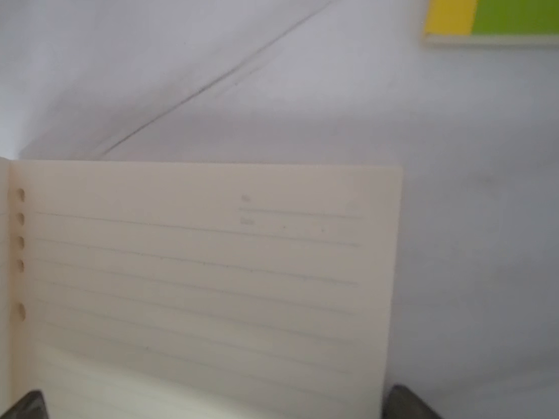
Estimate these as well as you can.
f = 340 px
depth reading for the spot at pixel x=385, y=284: 3.9 in
depth of the spot at pixel x=201, y=375: 4.0 in
range delta the spot at pixel x=93, y=116 minus the spot at pixel x=529, y=368: 1.0 in
the spot at pixel x=145, y=87 camera depth: 4.6 in
the spot at pixel x=412, y=267 camera range: 3.9 in
